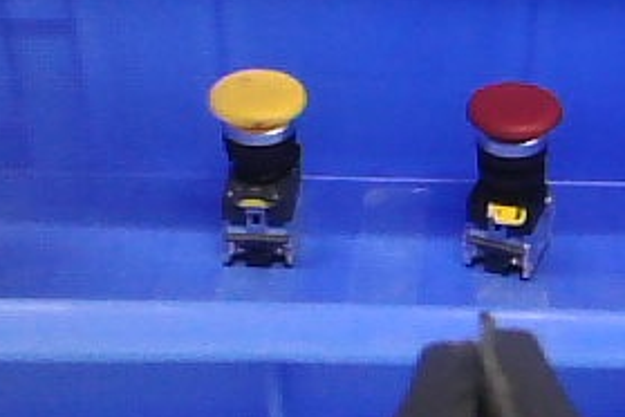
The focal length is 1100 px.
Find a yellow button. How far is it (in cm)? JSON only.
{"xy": [258, 99], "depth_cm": 43.7}
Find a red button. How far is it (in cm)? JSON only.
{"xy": [507, 110], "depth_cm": 43.9}
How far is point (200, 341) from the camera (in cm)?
18.0
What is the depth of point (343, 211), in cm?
50.6
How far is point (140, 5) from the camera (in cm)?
48.2
